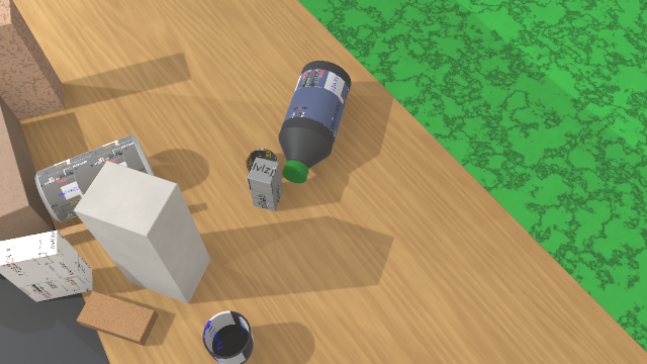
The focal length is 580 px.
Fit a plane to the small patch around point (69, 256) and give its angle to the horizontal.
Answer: 90°.
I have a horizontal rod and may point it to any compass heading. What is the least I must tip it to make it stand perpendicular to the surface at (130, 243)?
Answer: 0°.
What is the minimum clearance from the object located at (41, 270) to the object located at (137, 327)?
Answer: 1 cm.
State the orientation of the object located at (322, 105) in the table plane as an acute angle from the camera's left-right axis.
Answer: 76°.
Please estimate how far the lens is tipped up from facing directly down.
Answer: 31°.
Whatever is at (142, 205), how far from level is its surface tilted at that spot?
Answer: 0°.
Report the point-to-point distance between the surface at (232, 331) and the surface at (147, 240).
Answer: 17 cm.
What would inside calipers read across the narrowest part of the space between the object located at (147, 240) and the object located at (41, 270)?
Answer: 4 cm.
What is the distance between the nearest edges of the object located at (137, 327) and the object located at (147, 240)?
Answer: 2 cm.
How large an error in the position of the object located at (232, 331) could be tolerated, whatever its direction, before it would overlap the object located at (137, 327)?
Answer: 7 cm.
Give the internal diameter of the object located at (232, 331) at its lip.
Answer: 4 cm.
